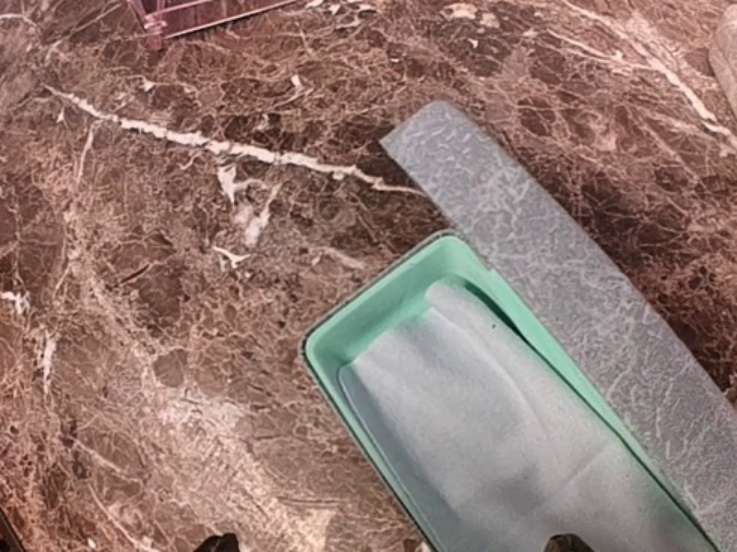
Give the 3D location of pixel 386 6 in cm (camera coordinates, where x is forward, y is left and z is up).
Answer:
(22.7, -0.8, 13.1)

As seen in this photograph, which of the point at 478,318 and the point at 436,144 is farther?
the point at 478,318

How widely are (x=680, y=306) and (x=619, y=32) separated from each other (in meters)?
0.12

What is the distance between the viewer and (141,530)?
0.17 meters

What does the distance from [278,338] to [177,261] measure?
0.199 ft

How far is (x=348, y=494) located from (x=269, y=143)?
0.479ft

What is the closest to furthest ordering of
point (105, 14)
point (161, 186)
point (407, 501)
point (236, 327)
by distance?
point (407, 501), point (236, 327), point (161, 186), point (105, 14)

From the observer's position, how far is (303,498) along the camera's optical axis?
0.16 metres

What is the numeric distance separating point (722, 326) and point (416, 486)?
0.381 ft

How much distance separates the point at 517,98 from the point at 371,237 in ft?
0.27

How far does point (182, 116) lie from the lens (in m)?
0.24

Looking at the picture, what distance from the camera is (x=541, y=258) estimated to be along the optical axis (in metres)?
0.09

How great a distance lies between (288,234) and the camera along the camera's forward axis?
198mm

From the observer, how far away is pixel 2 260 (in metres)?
0.25

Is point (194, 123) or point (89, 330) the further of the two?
point (194, 123)

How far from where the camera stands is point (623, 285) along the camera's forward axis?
0.259 feet

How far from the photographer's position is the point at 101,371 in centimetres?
20.3

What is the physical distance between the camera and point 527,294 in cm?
8.4

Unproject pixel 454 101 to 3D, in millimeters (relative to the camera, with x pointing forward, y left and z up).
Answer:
(199, -34, 71)

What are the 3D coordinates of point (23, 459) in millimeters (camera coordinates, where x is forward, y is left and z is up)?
(201, 169, -86)

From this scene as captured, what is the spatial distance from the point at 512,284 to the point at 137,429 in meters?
0.17

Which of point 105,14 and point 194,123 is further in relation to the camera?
point 105,14

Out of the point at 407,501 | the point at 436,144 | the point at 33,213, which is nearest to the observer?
the point at 436,144
